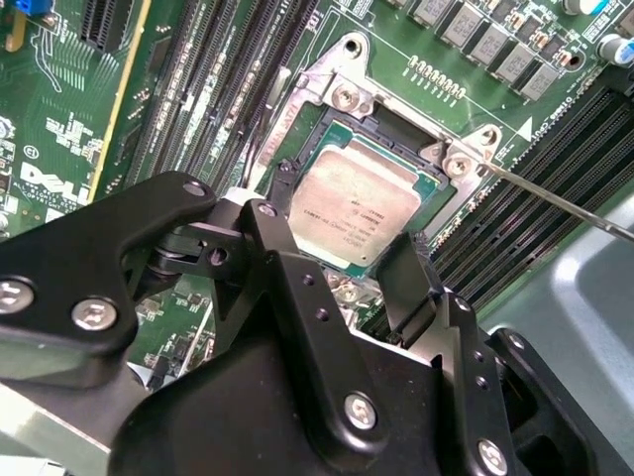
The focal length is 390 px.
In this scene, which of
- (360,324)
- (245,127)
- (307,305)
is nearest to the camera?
(307,305)

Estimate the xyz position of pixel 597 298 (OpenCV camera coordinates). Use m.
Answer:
(0.108, 0.024, 0.148)

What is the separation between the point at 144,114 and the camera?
125 millimetres

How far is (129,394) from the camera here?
6.3 centimetres

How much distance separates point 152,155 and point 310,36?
0.068 metres

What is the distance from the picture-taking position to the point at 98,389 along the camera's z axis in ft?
0.201

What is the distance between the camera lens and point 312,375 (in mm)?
66

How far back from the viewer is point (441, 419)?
0.259ft

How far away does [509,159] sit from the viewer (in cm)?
14.0

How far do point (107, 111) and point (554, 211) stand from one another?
167 millimetres

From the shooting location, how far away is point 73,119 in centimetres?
13.5

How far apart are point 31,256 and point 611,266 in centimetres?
18.3

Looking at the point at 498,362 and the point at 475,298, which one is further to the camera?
the point at 475,298

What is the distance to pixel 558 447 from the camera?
0.296 feet

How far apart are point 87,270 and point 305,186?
8.4 centimetres

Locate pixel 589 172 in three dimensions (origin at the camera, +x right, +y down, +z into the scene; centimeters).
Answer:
(9.9, -2.3, 13.9)

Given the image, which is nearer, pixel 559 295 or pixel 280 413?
pixel 280 413

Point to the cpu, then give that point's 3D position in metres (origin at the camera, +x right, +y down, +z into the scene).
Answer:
(359, 210), at (0.016, -0.009, 0.145)
